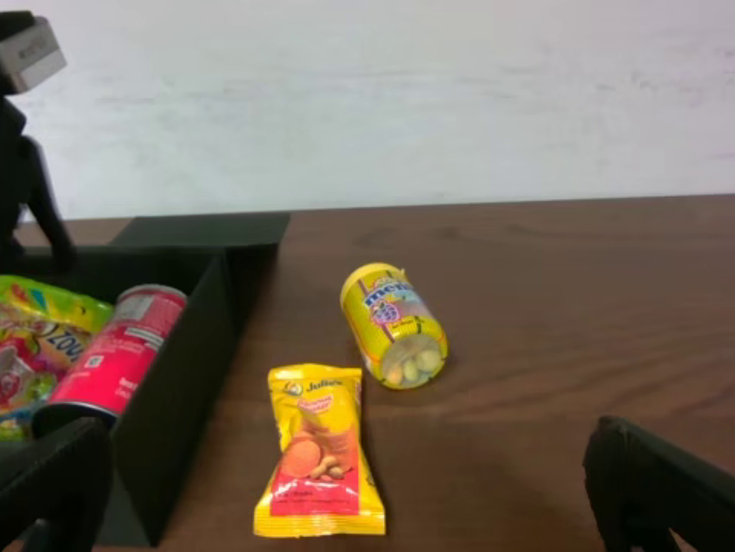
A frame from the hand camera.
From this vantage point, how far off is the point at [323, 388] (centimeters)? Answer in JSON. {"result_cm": 31.6}
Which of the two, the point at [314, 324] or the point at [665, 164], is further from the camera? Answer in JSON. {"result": "point at [665, 164]"}
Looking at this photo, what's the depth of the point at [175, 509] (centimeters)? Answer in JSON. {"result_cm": 26.9}
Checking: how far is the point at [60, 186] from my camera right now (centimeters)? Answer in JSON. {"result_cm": 60.0}
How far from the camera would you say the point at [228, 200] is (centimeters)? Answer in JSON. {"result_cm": 61.2}
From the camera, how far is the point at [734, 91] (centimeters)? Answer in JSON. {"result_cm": 55.3}
